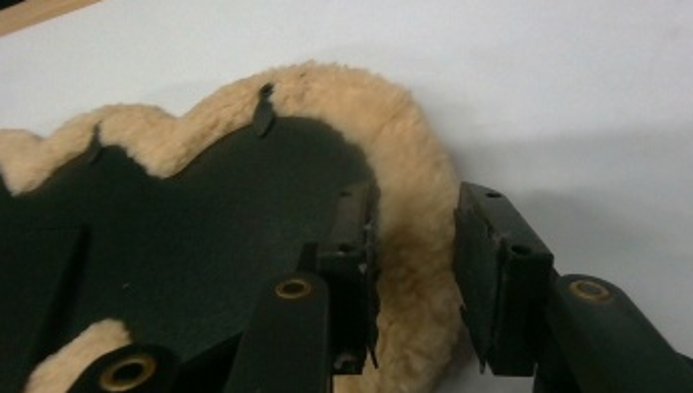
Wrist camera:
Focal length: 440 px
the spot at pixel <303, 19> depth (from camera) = 217 millimetres
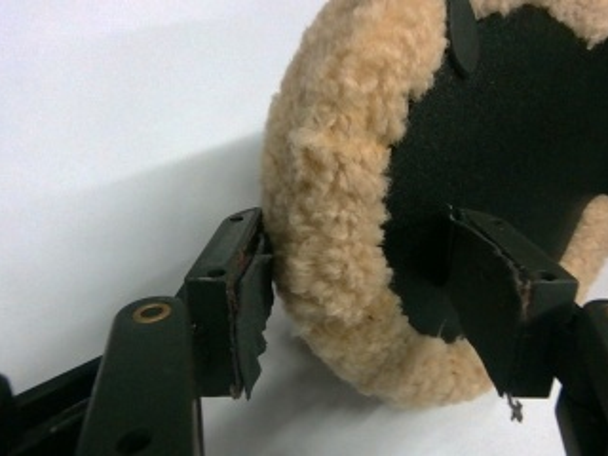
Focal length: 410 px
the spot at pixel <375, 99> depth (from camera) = 81 millimetres
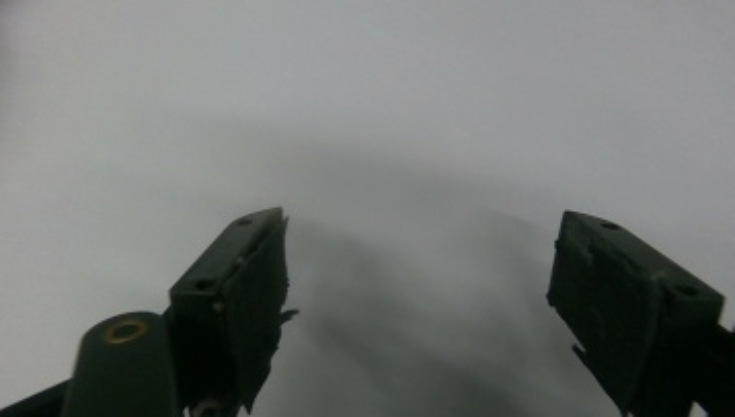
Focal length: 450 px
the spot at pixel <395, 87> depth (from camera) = 153 millimetres
